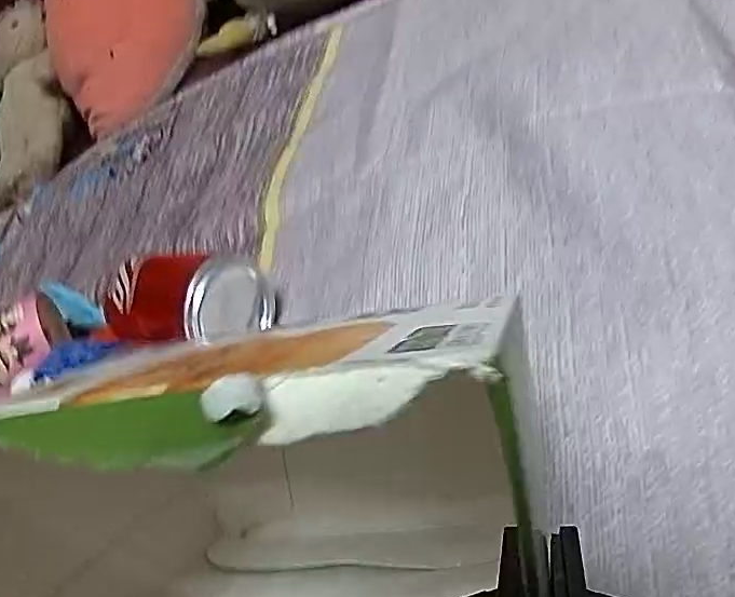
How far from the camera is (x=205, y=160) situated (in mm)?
511

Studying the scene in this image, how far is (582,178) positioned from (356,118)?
0.178 m

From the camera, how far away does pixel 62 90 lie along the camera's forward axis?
97.7cm

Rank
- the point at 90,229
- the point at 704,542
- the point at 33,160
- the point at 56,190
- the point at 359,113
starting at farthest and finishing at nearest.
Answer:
1. the point at 33,160
2. the point at 56,190
3. the point at 90,229
4. the point at 359,113
5. the point at 704,542

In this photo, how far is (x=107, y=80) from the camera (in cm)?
85.6

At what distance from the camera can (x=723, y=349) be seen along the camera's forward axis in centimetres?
20.4

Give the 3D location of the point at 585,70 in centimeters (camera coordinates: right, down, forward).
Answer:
(11.2, -12.7, 33.4)

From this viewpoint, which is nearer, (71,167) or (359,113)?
(359,113)

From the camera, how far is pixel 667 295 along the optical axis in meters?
0.228

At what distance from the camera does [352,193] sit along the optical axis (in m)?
0.366

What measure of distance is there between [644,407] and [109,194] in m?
0.537

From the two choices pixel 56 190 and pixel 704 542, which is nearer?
pixel 704 542

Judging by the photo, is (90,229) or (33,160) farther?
(33,160)

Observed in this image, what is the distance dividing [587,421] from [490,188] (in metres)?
0.136

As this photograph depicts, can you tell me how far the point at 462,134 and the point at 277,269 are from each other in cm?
12.3

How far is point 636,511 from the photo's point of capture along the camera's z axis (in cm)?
19.0

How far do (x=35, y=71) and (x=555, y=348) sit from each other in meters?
1.029

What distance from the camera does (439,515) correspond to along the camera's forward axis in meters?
0.191

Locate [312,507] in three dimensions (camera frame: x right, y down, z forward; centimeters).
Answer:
(-1.9, 6.6, 20.5)

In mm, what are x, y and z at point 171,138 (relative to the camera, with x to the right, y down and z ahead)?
(-185, -147, 583)

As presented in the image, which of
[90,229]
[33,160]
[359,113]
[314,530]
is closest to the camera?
[314,530]

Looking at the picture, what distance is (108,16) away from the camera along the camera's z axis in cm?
84.9

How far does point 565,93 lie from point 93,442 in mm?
302
